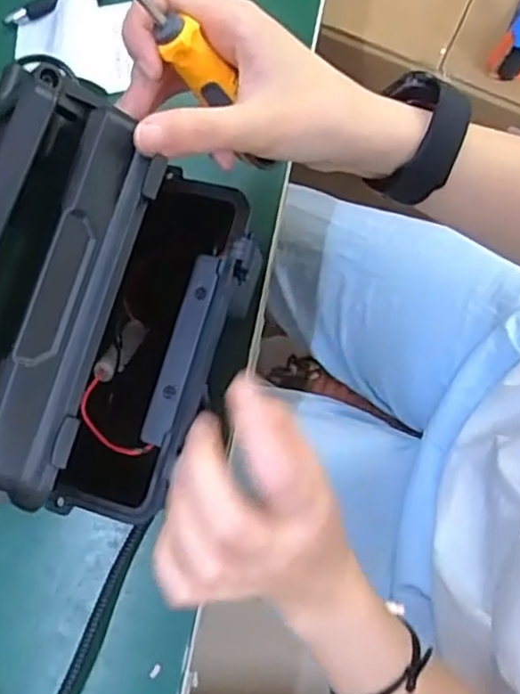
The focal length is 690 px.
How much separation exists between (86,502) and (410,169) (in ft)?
0.76

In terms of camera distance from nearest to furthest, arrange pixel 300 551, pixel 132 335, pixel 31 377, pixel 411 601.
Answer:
pixel 31 377
pixel 300 551
pixel 132 335
pixel 411 601

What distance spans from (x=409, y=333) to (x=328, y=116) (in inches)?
13.35

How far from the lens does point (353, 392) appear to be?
67.2 cm

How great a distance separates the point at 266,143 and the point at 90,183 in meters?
0.08

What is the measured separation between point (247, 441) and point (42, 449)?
81 mm

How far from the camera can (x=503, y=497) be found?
0.48 m

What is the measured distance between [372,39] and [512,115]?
0.515ft

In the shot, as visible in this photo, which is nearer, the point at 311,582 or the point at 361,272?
the point at 311,582

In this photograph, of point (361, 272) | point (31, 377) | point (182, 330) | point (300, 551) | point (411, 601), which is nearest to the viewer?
point (31, 377)

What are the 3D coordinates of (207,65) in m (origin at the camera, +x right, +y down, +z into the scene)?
(-0.024, -0.128, 0.310)

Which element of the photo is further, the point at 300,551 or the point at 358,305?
the point at 358,305

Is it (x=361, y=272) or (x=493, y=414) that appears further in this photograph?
(x=361, y=272)

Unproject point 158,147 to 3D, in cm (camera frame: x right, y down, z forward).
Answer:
(-4.3, -8.4, 28.4)

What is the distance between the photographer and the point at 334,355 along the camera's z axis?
665 millimetres

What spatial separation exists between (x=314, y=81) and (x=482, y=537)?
34.0 cm

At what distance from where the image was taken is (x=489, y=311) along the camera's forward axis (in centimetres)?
58.2

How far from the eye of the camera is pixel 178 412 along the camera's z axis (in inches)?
13.38

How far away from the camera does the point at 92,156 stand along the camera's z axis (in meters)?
0.28

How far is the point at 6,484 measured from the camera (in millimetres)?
268

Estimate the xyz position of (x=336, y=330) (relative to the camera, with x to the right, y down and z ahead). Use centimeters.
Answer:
(7.2, -1.6, 65.6)

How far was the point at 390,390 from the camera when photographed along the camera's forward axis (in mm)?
646

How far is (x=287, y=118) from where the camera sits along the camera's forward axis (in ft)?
1.01
